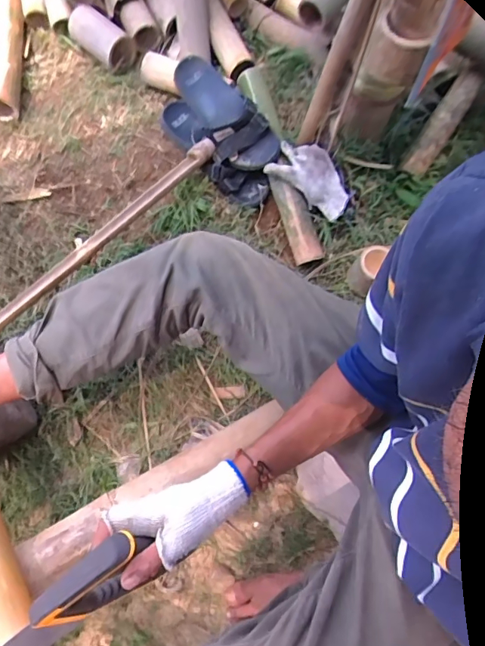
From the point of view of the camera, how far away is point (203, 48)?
41.80 inches

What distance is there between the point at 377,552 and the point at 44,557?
438 mm

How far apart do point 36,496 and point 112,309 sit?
0.401 metres

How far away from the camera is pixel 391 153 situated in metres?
0.938

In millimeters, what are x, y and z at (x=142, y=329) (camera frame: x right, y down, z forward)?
(-140, 9, 625)

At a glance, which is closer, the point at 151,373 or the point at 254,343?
the point at 254,343

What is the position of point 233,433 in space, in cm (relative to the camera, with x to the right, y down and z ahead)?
(-1.6, 18.0, 72.6)

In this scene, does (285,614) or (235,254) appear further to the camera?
(235,254)

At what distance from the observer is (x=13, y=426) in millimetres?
769

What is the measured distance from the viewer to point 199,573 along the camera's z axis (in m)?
0.724

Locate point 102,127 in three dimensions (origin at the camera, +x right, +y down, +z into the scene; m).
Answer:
(-0.306, -0.425, 0.989)

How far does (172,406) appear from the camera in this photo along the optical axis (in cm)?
85.6

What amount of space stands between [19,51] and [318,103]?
706 millimetres

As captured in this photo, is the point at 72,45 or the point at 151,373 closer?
the point at 151,373

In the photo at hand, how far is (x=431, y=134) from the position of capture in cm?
100.3

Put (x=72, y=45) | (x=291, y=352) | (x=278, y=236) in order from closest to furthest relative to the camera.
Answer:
(x=291, y=352)
(x=278, y=236)
(x=72, y=45)

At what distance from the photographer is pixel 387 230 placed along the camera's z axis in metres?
0.967

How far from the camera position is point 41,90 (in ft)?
3.410

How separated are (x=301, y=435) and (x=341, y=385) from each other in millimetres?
75

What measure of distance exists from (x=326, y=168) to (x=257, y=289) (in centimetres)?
43.5

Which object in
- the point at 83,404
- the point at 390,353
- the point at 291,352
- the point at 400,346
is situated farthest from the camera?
the point at 83,404

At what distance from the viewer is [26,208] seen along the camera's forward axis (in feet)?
3.013

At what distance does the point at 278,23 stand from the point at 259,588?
1153mm
